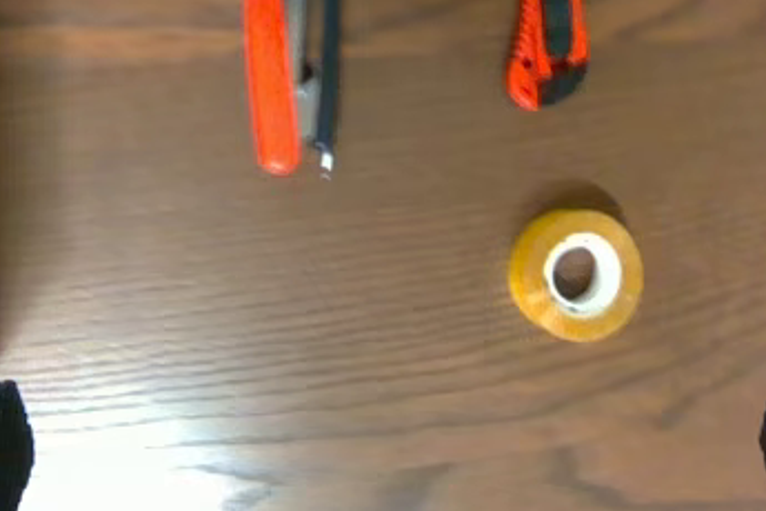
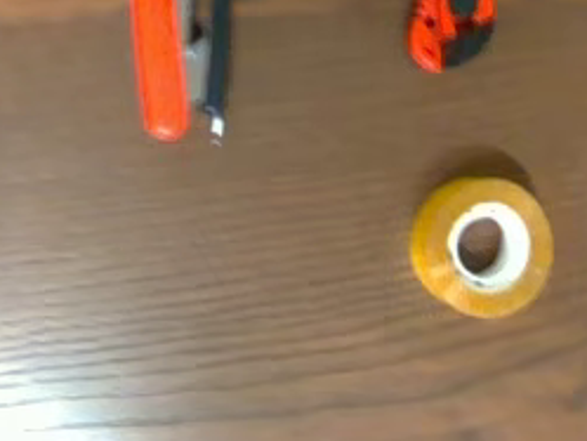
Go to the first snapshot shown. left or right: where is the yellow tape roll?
Right

